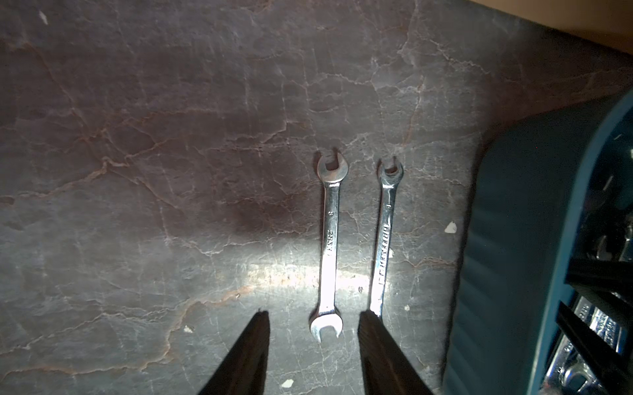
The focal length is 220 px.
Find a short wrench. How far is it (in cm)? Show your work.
Location: (330, 246)
Edge pixels: (325, 327), (331, 166)
Apparent size = √((331 − 325)² + (327 − 166)²) = 161 px
Real size ≈ 10.4 cm
Depth = focal length × real size / apparent size = 220 × 10.4 / 161 = 14.2 cm
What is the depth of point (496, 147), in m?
0.140
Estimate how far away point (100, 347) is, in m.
0.144
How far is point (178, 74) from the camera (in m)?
0.126
